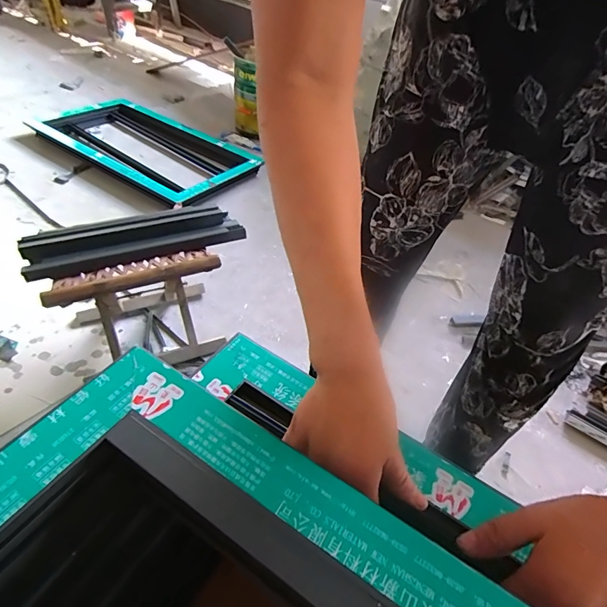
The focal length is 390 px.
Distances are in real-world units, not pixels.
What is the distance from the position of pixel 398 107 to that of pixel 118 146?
5.447 feet

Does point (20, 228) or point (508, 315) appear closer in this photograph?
point (508, 315)

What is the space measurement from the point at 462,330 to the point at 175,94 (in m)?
2.070

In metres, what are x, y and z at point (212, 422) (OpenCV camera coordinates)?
(-0.064, 0.084, 0.278)

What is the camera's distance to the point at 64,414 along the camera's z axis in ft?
0.887

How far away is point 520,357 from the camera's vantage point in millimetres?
521

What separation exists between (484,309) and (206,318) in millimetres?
842

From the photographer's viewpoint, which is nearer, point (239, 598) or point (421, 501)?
point (421, 501)

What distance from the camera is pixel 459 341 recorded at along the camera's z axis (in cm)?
110.5

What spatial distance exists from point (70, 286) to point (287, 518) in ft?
2.153

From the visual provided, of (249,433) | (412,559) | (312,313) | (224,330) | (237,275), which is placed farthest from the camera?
(237,275)

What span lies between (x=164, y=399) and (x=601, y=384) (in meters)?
1.102

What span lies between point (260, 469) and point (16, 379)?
85.9 cm

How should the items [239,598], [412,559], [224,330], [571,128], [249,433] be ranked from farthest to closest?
[224,330] > [239,598] > [571,128] > [249,433] > [412,559]

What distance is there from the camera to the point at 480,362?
0.587 meters

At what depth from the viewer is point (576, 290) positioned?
434mm

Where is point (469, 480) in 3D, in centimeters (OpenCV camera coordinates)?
(14.1, 15.1, 33.5)

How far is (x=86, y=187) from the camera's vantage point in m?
1.442

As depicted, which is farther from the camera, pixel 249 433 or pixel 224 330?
pixel 224 330

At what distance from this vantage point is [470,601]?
219mm

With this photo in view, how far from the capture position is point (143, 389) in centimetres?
29.0

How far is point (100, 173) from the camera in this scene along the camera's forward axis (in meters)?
1.527

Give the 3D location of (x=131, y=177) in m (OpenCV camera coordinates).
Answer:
(-0.633, -0.464, 1.448)
